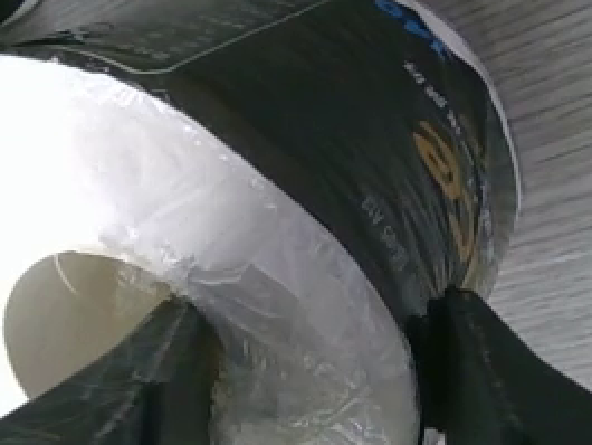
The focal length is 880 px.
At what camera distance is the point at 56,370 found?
13.7 cm

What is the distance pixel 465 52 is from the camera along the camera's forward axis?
0.614 feet

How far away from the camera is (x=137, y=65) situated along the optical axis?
116 millimetres

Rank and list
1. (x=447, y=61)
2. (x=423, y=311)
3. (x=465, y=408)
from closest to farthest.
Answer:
1. (x=465, y=408)
2. (x=423, y=311)
3. (x=447, y=61)

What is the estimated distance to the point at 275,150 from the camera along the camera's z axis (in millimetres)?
115

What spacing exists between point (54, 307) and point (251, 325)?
0.109 ft

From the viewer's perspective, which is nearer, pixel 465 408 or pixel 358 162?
pixel 465 408

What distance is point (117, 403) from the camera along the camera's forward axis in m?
0.093

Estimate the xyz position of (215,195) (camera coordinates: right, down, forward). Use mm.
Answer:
(-10, -3, 114)

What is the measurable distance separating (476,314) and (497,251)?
0.059 metres

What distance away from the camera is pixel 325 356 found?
0.118m

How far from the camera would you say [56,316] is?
0.134m

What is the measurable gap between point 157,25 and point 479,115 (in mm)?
73

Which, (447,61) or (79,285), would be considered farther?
(447,61)

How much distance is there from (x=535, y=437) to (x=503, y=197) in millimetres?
112

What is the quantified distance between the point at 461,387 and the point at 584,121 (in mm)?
105

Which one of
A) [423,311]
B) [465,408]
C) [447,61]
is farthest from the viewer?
[447,61]

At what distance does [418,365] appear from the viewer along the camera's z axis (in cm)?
12.2

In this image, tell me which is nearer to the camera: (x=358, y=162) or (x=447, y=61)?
(x=358, y=162)

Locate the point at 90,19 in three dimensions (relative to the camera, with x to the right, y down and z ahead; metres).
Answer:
(-0.055, -0.055, 0.239)

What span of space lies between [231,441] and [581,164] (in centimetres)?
11.3

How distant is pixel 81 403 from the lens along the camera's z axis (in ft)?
0.308

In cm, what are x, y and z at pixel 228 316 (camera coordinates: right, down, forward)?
(-0.9, 1.3, 11.9)
